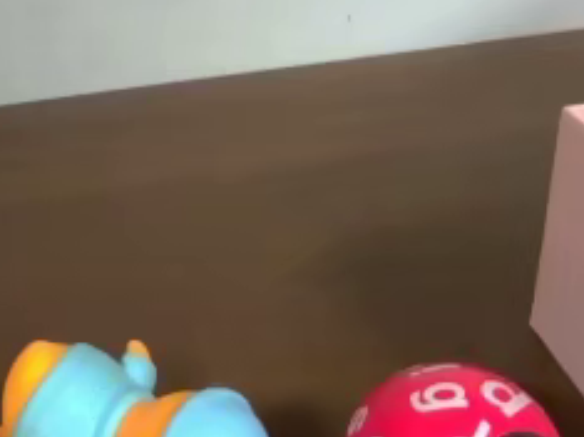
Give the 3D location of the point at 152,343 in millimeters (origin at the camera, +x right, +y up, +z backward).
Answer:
(-63, -57, -363)

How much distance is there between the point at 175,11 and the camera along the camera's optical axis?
58.5 cm

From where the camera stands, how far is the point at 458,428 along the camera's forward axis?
252 millimetres

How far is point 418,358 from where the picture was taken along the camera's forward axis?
0.355 m

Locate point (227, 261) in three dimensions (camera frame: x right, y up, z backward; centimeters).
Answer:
(-3.4, -2.2, -41.5)

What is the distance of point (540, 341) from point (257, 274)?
12.6 cm

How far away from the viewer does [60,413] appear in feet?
0.908

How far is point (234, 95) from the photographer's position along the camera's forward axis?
1.909 feet

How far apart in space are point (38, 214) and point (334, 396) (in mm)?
216

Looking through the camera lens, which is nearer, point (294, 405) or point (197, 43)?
point (294, 405)

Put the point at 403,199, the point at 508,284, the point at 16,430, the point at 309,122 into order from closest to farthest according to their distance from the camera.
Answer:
the point at 16,430 < the point at 508,284 < the point at 403,199 < the point at 309,122

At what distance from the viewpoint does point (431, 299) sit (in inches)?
15.26

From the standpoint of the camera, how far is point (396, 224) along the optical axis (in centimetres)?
43.9

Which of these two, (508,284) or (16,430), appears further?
(508,284)

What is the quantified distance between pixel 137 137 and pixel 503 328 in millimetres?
272

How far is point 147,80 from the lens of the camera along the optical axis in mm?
608

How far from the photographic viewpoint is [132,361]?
0.304 meters

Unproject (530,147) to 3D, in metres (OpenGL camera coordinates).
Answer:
(0.131, 0.041, -0.498)

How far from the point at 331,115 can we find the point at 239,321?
0.692ft

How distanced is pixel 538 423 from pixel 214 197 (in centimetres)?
25.1

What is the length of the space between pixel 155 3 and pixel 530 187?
0.287m

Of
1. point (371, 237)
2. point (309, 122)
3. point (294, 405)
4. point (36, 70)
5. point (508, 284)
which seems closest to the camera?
point (294, 405)

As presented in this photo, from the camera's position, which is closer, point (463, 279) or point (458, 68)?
point (463, 279)
